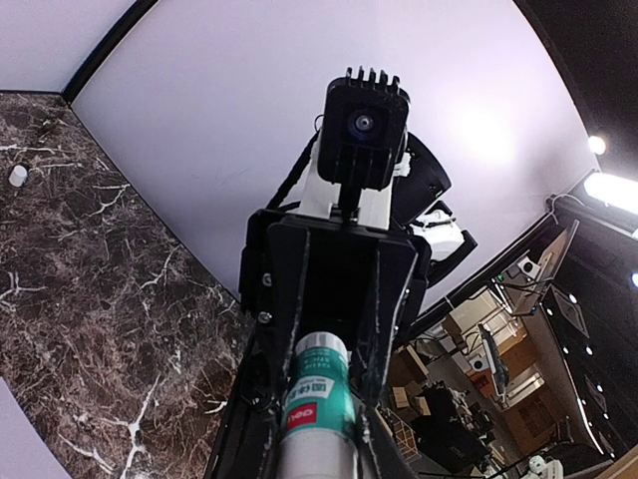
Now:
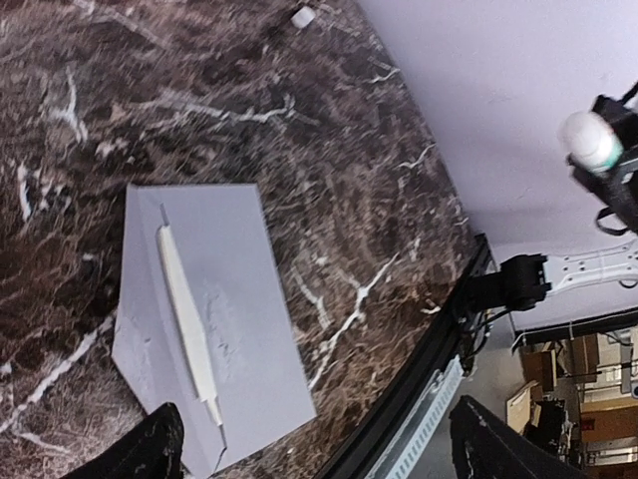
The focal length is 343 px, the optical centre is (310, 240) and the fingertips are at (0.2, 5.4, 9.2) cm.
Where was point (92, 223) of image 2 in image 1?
out of view
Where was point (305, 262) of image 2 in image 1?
[69, 425]
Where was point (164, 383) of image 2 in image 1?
out of view
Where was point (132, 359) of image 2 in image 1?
out of view
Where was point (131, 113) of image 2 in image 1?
out of view
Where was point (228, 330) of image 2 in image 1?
out of view
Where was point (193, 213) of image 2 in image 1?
out of view
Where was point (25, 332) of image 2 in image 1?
out of view
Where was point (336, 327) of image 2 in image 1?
[120, 468]
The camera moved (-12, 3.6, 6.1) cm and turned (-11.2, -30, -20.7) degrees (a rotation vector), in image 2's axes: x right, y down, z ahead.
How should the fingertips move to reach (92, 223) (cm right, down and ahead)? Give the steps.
In image 1: out of view, so can't triangulate
Estimated depth ≈ 20.2 cm
Right of the camera ≈ -15.0 cm
Down from the camera ≈ -1.2 cm
Offset = (right, down, depth) − fingertips = (-15.0, -1.2, 20.2) − (0.2, 5.4, 9.2) = (-15.2, -6.6, 11.0) cm
Would the fingertips close on that exact spot? no
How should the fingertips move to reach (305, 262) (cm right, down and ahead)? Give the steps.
In image 1: (69, 425)
Lens distortion: too large to triangulate
Estimated depth ≈ 32.8 cm
Right of the camera = (x − centre x) × depth / focal length = (305 − 310) × 32.8 / 343 = -0.5 cm
Down from the camera = (y − centre y) × depth / focal length = (262 − 240) × 32.8 / 343 = 2.1 cm
Offset = (right, down, depth) − fingertips = (-0.5, 2.1, 32.8) − (0.2, 5.4, 9.2) = (-0.7, -3.3, 23.6) cm
Would the fingertips close on that exact spot? no
